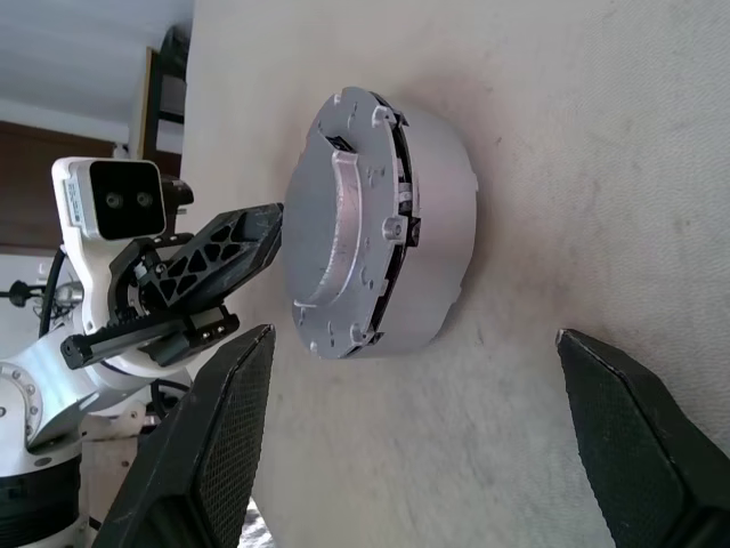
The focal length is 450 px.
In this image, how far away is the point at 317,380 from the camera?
210mm

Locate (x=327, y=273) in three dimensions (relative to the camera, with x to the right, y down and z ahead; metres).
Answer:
(-0.009, 0.001, 0.127)

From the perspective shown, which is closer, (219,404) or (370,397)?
(219,404)

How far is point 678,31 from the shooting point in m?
0.092

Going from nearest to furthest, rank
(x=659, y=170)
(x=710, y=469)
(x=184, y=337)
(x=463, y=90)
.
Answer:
(x=710, y=469)
(x=659, y=170)
(x=463, y=90)
(x=184, y=337)

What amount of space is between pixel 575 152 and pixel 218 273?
5.48 inches

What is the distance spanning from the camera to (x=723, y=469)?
6.2 centimetres

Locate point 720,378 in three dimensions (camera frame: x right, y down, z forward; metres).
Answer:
(0.068, 0.020, 0.083)

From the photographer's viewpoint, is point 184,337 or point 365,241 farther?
point 184,337

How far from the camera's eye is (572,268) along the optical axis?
0.351 feet

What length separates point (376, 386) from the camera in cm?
17.2

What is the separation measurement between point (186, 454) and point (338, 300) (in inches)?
2.97

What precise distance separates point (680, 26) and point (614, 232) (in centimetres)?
4.3

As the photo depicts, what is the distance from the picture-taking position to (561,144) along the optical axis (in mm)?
112

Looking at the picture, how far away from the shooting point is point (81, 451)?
28.1 centimetres

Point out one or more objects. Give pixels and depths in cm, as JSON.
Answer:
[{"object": "lid", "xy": [343, 218], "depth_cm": 12.1}]

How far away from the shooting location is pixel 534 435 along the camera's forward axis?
0.368ft

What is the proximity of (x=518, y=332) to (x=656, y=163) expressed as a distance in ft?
0.163
